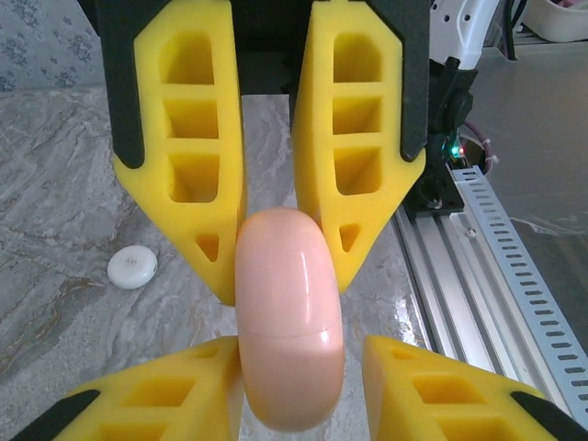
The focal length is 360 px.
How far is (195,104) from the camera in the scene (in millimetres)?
74

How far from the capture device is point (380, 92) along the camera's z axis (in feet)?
0.257

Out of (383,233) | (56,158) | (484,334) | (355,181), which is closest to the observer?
(355,181)

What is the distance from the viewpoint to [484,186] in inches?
18.17

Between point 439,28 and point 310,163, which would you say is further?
point 439,28

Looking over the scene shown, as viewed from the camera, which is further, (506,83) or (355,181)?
(506,83)

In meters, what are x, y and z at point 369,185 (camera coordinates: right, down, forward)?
(0.017, -0.009, 0.086)

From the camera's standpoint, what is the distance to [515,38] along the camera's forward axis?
2.307ft

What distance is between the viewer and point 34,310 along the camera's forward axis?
1.198 feet

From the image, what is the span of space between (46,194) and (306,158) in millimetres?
506

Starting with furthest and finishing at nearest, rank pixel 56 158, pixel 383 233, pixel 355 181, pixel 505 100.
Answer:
pixel 505 100
pixel 56 158
pixel 383 233
pixel 355 181

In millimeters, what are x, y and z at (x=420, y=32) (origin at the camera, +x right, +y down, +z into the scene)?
(26, -41, 78)

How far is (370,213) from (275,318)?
33 millimetres

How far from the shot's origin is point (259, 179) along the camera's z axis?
0.475m

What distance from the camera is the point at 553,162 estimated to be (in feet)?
1.597

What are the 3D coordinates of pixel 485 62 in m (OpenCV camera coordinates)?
(0.342, -0.291, 0.652)

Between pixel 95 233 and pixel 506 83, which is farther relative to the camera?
pixel 506 83

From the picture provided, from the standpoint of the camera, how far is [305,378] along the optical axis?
6.3cm

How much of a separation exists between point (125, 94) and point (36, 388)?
1.193 feet

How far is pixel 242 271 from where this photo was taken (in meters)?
0.070

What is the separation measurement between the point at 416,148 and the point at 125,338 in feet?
1.159

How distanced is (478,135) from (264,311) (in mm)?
542

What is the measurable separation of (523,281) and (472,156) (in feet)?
0.642
